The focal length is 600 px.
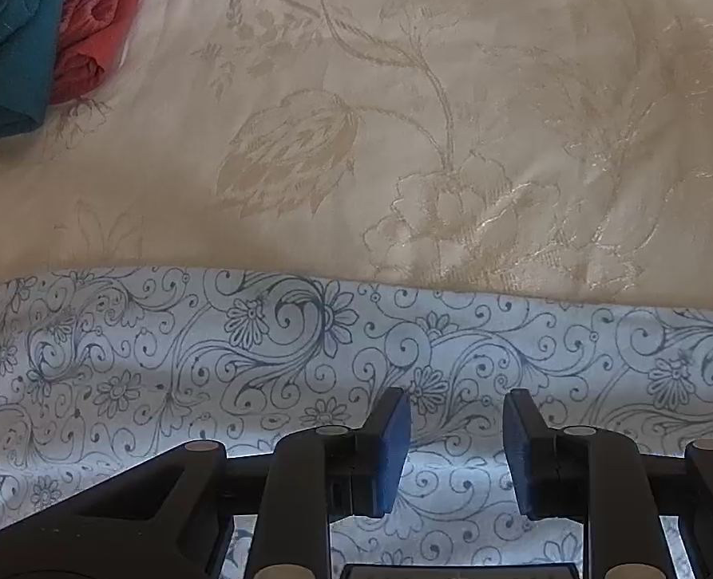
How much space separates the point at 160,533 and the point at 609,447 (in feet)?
0.231

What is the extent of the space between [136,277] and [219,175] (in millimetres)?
52

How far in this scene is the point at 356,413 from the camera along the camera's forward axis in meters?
0.200

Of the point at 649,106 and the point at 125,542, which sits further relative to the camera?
the point at 649,106

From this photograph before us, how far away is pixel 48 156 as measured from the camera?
265 mm

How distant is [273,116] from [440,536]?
171 mm

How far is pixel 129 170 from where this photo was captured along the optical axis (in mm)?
245

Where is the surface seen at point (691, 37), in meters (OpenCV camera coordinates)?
(0.142, -0.111, 0.213)

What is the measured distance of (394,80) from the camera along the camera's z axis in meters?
0.231

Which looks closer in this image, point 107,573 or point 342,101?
point 107,573

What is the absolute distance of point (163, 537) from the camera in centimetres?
7.1

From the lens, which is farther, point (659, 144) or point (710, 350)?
point (659, 144)

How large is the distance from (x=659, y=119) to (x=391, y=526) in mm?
182

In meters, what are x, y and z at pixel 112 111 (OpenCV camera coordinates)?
(-0.120, -0.083, 0.262)

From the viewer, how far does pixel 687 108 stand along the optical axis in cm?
20.5

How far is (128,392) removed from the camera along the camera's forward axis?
0.705 ft

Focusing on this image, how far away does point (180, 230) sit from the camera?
228 mm
